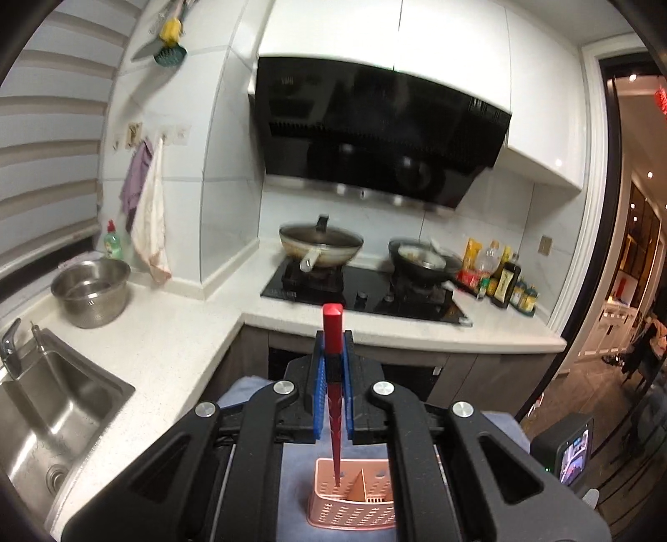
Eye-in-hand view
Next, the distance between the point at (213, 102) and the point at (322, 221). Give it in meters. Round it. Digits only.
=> 0.56
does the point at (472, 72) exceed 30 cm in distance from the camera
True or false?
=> true
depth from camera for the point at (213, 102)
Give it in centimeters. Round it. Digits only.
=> 52
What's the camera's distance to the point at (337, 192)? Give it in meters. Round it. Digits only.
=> 1.11
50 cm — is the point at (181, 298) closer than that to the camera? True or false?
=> false
